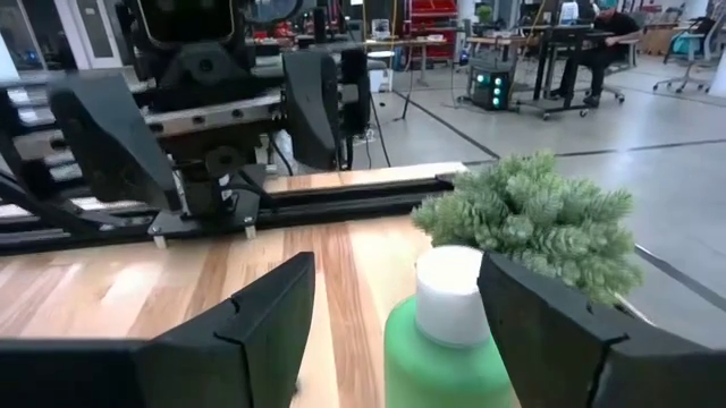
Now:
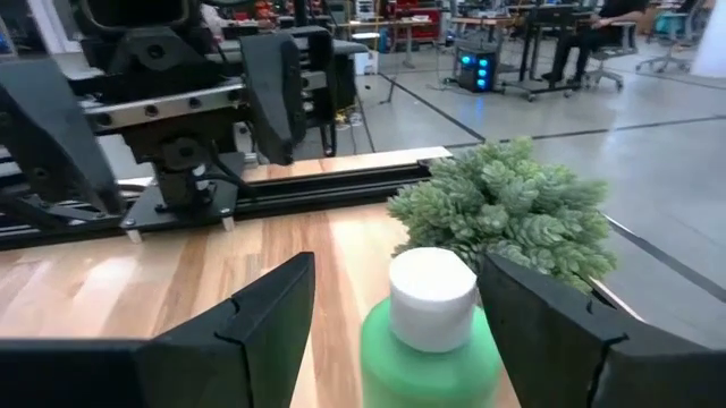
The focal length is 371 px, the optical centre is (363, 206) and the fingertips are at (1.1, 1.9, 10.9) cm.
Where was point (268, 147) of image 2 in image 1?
[309, 156]
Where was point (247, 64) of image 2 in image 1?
[290, 77]
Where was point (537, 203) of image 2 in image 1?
[561, 215]
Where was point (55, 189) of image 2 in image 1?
[110, 192]
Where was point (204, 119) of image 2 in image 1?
[243, 129]
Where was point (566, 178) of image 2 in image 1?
[590, 191]
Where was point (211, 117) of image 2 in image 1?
[249, 127]
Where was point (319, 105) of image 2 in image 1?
[347, 119]
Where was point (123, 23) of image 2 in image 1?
[177, 39]
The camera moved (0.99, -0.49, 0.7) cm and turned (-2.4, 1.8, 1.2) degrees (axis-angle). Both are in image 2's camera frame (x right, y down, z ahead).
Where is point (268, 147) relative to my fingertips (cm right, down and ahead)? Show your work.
In image 1: (309, 156)
Lens distortion: small
With the camera's turn undone = (309, 156) rotated by (2.4, -1.8, -1.2) degrees = (295, 141)
Shift in x = 295 - 268 = 27 px
Pixels from centre = 295 - 363 = -68 px
Depth = (focal length × move right - pixels from centre × move ahead) / shift = (371 × 0.99 - (-68) × 0.7) / 27 = (367.29 - (-47.6)) / 27 = 414.89 / 27 = 15.4 cm
Right of the camera = (x - centre x) × depth / focal length = (268 - 363) × 15.4 / 371 = -3.9 cm
Down from the camera = (y - centre y) × depth / focal length = (147 - 206) × 15.4 / 371 = -2.4 cm
From the fingertips = (right, down, depth) - fingertips = (-3.9, -2.4, 15.4) - (1.1, 1.9, 10.9) = (-5.0, -4.3, 4.5) cm
Would the fingertips close on that exact spot? no
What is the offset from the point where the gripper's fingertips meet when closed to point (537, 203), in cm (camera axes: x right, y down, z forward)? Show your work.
In image 1: (561, 215)
Lens distortion: small
With the camera's turn undone = (561, 215) rotated by (2.4, -1.8, -1.2) degrees = (546, 195)
Shift in x = 546 - 537 = 9 px, too small to triangulate
Depth ≈ 23.0 cm
Right of the camera = (x - centre x) × depth / focal length = (537 - 363) × 23.0 / 371 = 10.8 cm
Down from the camera = (y - centre y) × depth / focal length = (203 - 206) × 23.0 / 371 = -0.2 cm
From the fingertips = (right, down, depth) - fingertips = (10.8, -0.2, 23.0) - (1.1, 1.9, 10.9) = (9.7, -2.1, 12.1) cm
Would the fingertips close on that exact spot? no
